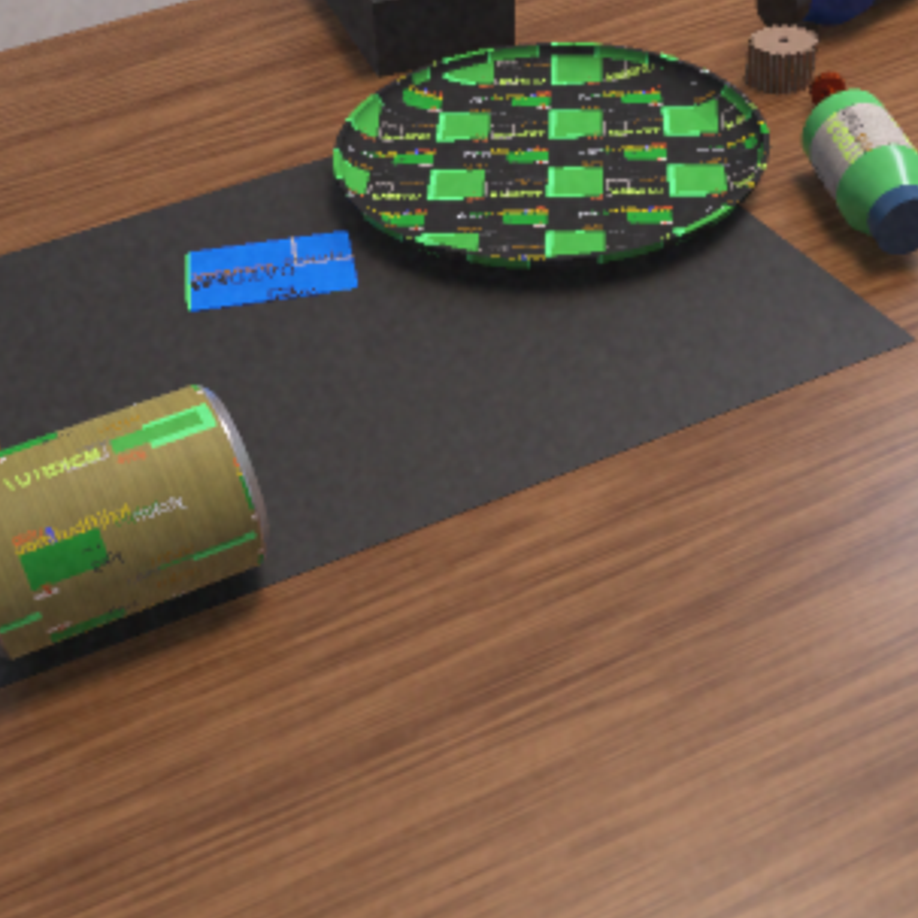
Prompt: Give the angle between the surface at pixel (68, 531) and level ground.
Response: 48 deg.

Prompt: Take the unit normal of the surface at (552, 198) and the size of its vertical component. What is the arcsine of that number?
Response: 90 deg.

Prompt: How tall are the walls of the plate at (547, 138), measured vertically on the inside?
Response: 1.3 cm.

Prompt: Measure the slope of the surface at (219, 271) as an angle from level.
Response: 0 deg.

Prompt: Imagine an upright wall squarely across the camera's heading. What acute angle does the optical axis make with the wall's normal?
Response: 41 deg.

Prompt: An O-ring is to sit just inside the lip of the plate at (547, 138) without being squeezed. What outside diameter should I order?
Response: 22.6 cm.

